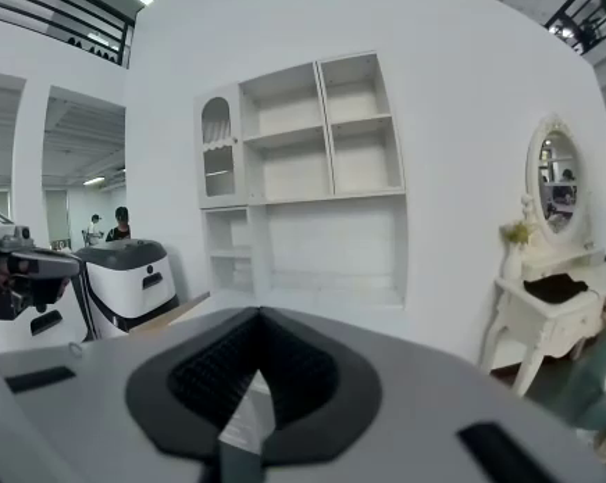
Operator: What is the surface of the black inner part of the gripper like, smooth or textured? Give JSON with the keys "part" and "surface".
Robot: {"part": "black inner part of the gripper", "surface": "textured"}
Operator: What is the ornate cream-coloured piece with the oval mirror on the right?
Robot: It is a vanity dressing table.
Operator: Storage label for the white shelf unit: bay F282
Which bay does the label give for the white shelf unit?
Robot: Bay F282
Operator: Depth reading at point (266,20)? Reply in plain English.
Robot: About 89.0 cm from the camera.
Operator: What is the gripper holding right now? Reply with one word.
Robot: Nothing
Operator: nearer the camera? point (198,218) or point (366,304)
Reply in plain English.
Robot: Point (366,304), I think.
